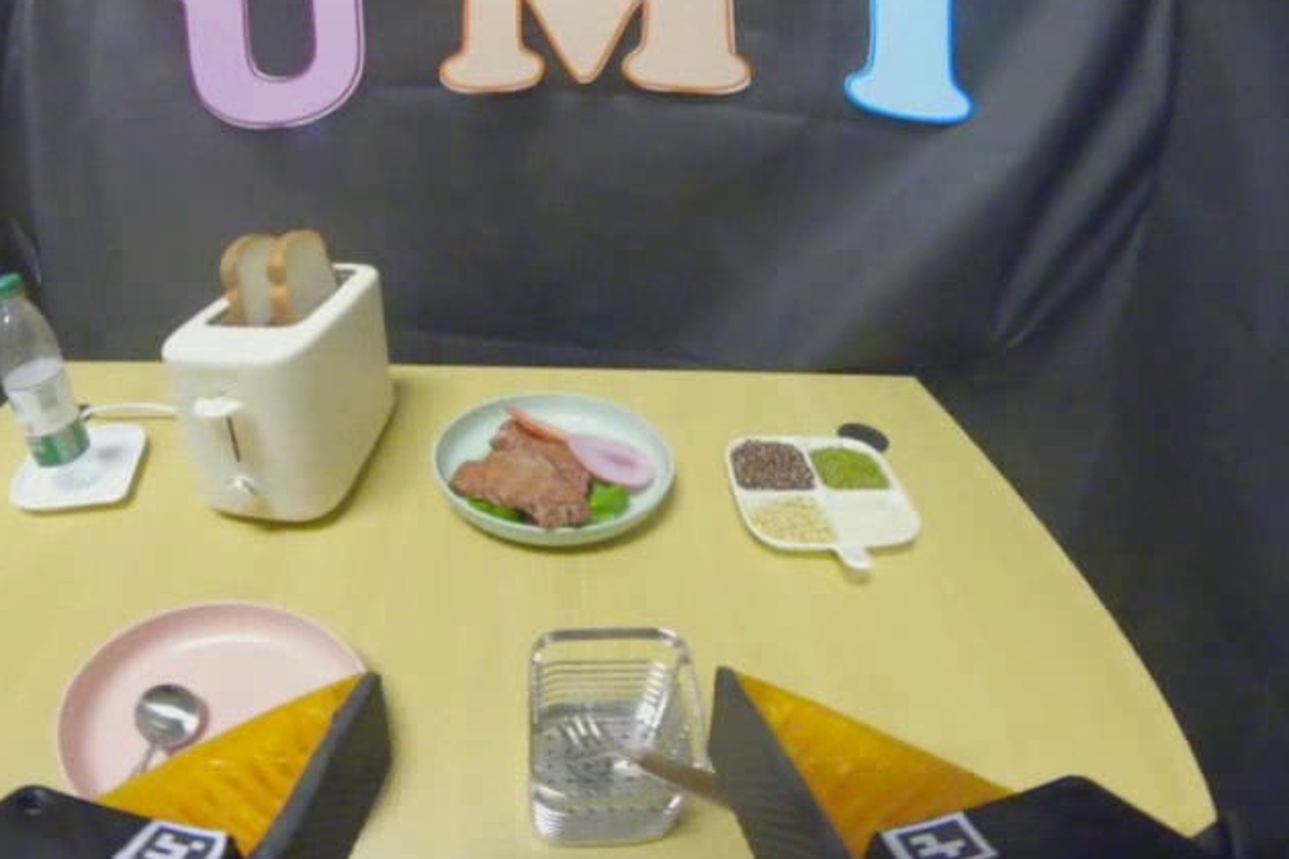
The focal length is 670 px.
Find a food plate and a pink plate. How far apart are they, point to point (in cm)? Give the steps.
Food plate: pixel (561, 410), depth ≈ 66.9 cm
Pink plate: pixel (252, 655), depth ≈ 38.7 cm
Offset across the image ≈ 28.0 cm
Depth offset = 66.9 - 38.7 = 28.2 cm
Straight-line distance = √(offset across the image² + depth offset²) = √(28.0² + 28.2²) = 39.7 cm
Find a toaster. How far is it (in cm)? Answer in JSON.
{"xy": [279, 389], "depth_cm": 44.6}
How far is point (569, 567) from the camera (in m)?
0.501
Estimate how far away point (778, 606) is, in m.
0.461
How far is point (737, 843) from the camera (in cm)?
28.8
